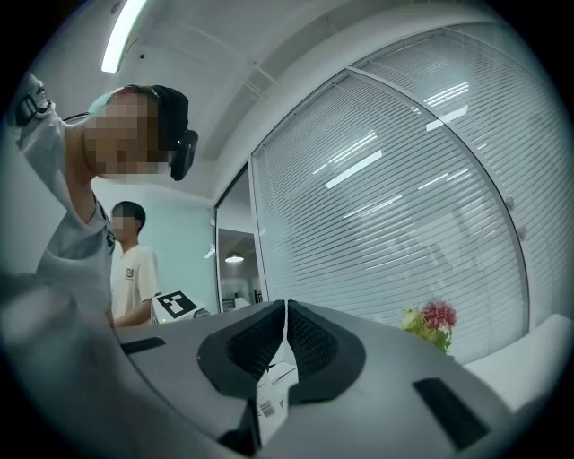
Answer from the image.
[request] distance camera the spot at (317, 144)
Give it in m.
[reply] 0.661 meters from the camera.
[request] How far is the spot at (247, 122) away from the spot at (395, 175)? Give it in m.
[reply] Around 1.766 meters, point to point.
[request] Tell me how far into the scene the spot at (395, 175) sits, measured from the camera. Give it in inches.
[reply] It's 15.4 inches away.
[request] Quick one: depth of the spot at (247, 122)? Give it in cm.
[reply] The spot at (247, 122) sits about 138.2 centimeters away.
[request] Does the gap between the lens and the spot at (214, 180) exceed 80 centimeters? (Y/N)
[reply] Y
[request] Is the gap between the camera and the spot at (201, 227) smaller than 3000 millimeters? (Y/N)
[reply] Y
